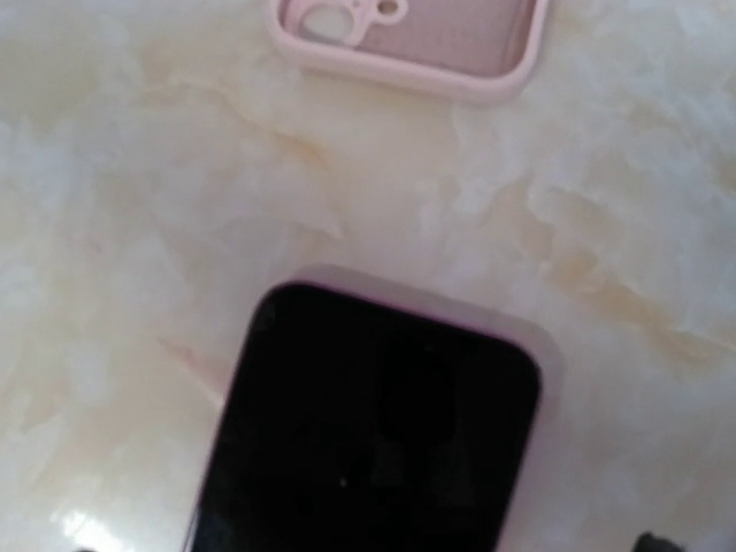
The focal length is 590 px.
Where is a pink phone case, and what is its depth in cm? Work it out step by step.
Location: (472, 51)
Edge pixels: (282, 51), (538, 51)
Size in pixels = 538 - 282 = 256 px
True size ≈ 7.2 cm
Depth = focal length · true size / size in pixels = 590 · 7.2 / 256 = 16.6 cm
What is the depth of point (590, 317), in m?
0.143
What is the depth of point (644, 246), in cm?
14.6
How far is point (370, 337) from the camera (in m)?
0.139
